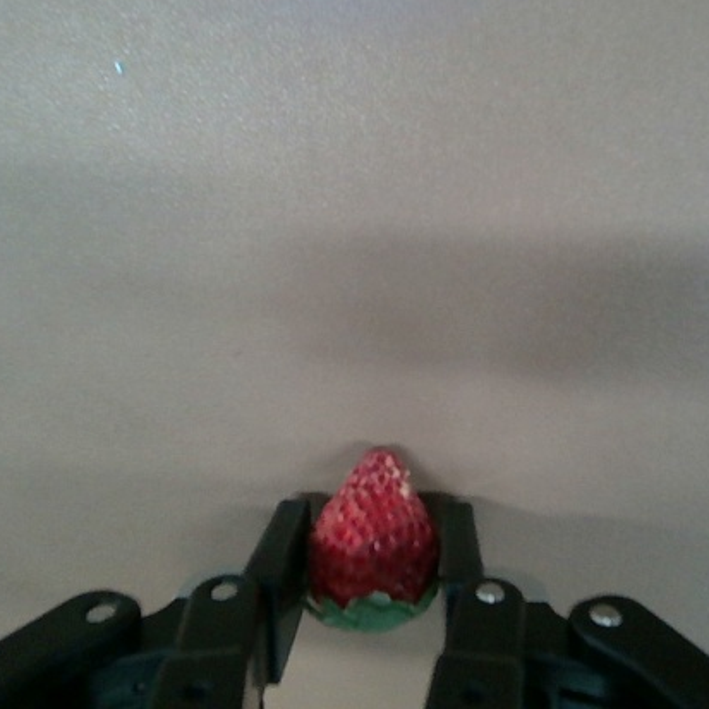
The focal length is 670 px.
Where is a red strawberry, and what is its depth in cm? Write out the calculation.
Location: (375, 541)
Endpoints: (366, 454), (376, 591)
Span in the image = sqrt((376 - 366)^2 + (591 - 454)^2) = 137 px
Physical span ≈ 2.9 cm
Distance = focal length * physical span / span in the image = 670 * 2.9 / 137 = 14.2 cm
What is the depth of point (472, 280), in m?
0.15
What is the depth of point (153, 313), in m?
0.15
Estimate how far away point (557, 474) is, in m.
0.16
